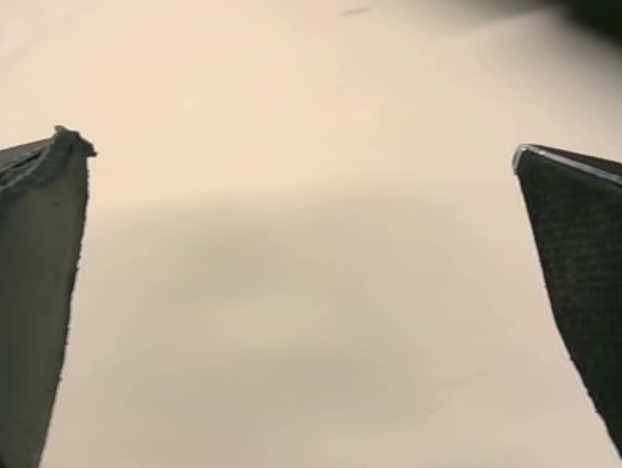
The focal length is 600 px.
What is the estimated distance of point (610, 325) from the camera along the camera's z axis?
78mm

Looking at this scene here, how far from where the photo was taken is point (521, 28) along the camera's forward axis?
213 mm

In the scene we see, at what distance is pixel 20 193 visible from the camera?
6.9cm

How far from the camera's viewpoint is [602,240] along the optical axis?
78 mm

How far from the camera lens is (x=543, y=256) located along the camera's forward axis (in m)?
0.096

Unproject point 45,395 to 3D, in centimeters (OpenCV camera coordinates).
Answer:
(-3.4, 2.0, 7.6)

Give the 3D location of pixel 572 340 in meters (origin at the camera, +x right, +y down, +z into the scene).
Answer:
(0.037, 0.015, 0.089)

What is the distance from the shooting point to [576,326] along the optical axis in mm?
87

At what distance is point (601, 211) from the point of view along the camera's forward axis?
0.078m

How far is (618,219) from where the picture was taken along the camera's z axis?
7.4 cm

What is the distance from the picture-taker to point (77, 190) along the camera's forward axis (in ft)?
0.303

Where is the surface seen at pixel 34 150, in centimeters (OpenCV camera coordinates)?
(-3.9, -1.2, 8.1)
